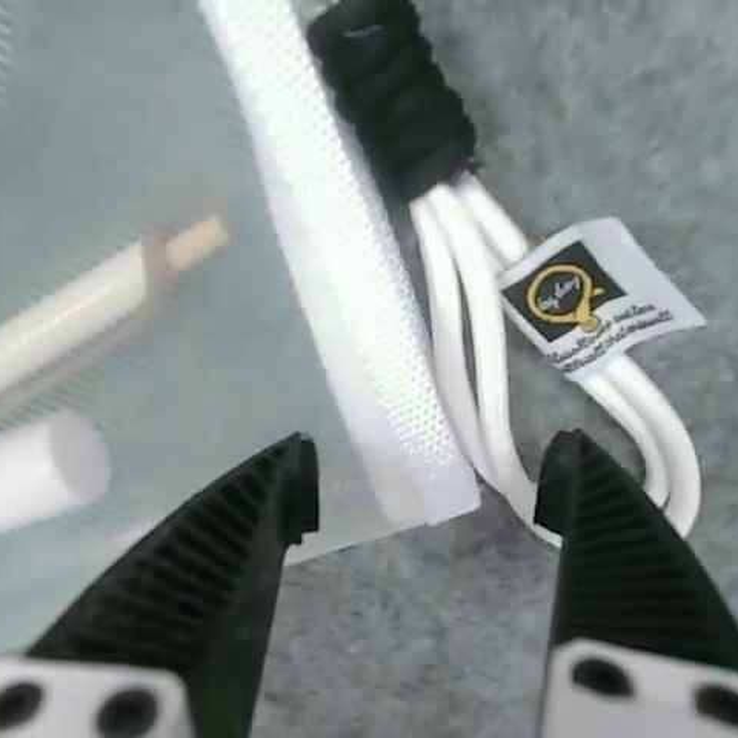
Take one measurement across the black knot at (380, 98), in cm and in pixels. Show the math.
True size ≈ 1.8 cm
Endpoints: (343, 118), (439, 69)
Size in the image = √((439 - 343)² + (118 - 69)²) = 108 px
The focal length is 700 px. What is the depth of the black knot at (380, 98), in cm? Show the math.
Depth = focal length × true size / size in the image = 700 × 1.8 / 108 = 11.7 cm
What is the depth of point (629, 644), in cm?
7.9
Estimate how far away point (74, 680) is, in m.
0.07
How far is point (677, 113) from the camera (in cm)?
12.6
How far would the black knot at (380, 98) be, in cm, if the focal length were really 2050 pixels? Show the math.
Depth = focal length × true size / size in the image = 2050 × 1.8 / 108 = 34.2 cm
